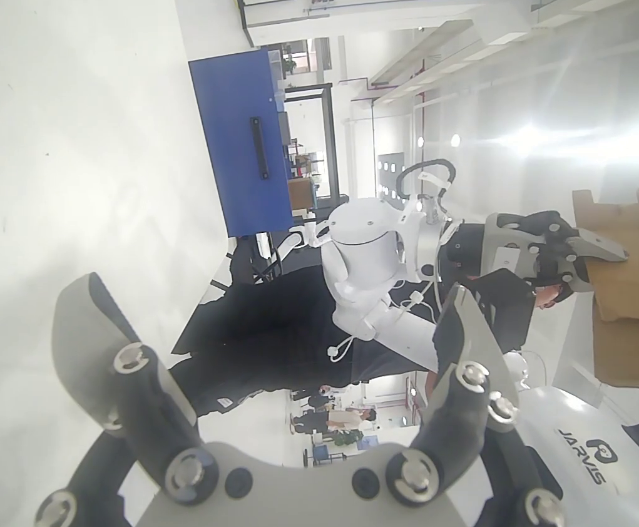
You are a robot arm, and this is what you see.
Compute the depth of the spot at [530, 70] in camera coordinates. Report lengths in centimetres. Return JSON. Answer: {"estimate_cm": 502.5}
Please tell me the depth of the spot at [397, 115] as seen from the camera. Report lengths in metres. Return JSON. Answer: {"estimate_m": 7.299}
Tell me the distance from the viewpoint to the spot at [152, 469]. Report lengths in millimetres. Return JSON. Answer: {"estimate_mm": 58}
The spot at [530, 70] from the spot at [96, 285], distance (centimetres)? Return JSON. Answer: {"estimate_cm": 692.9}
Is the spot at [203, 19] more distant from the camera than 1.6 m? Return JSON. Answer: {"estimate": true}
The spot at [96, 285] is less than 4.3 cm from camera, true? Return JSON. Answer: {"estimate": false}
